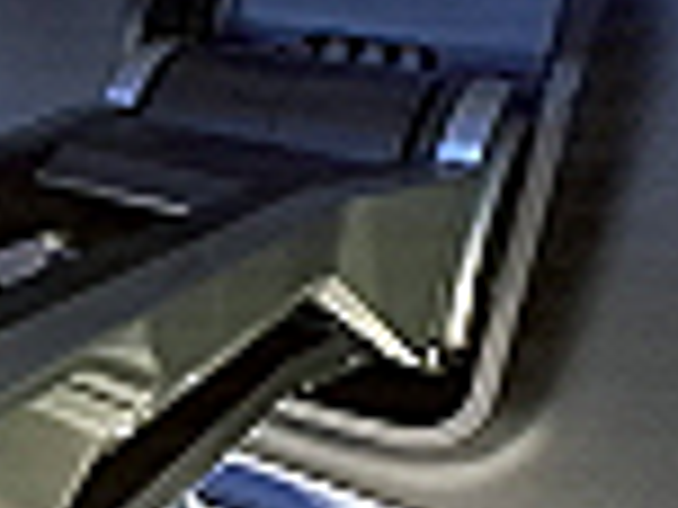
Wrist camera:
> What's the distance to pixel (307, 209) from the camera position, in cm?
24.0
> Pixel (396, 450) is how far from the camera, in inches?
16.9
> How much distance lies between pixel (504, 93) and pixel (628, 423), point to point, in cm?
17.0
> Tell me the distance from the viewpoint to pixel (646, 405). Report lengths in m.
0.394
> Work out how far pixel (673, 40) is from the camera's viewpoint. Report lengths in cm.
37.2
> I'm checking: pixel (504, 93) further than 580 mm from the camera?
nope
